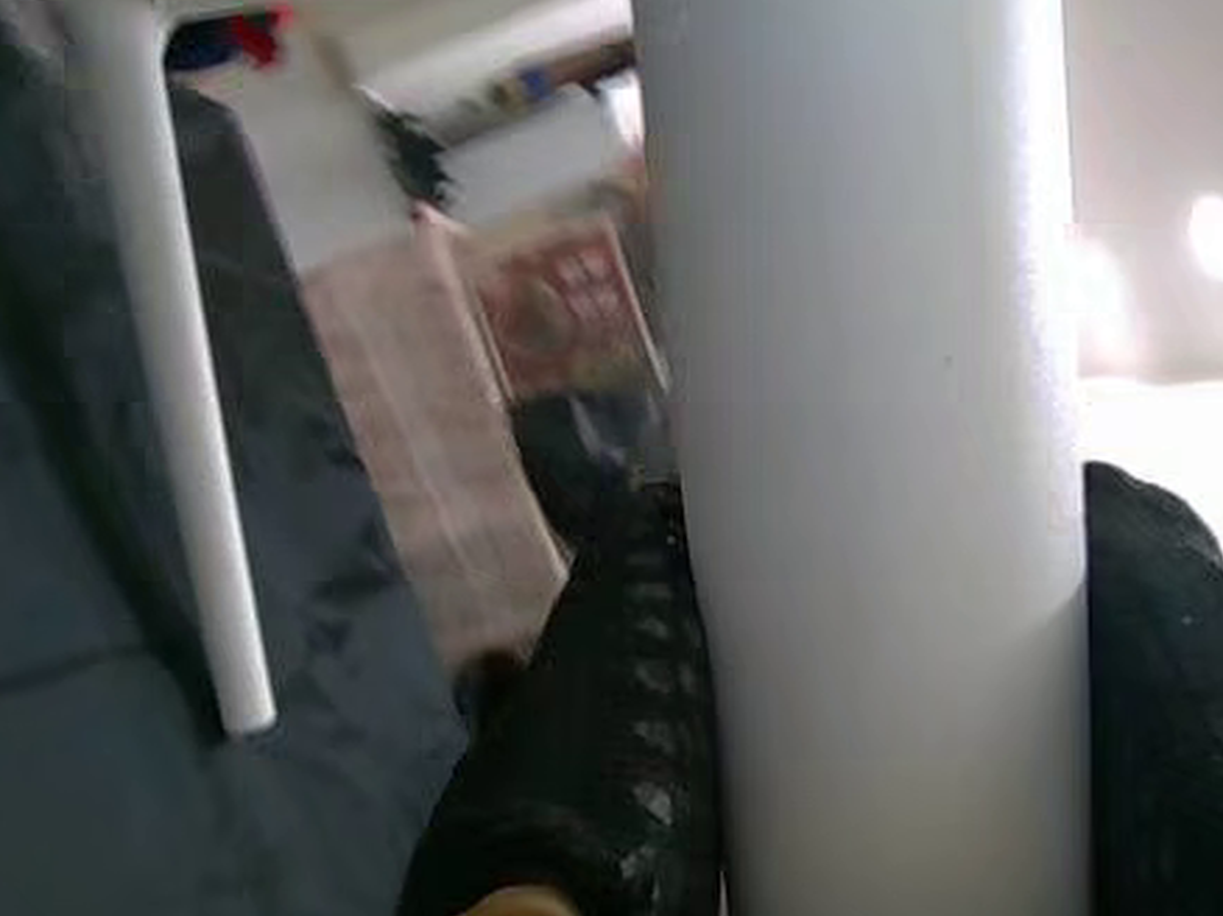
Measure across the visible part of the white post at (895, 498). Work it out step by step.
Actual span ~ 2.6 cm
Opposite edges: (692, 509), (1079, 489)
Span in the image = sqrt((1079 - 692)**2 + (509 - 489)**2) = 388 px
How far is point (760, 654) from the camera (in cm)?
7.3
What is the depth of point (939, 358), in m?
0.07
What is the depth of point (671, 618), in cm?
7.3
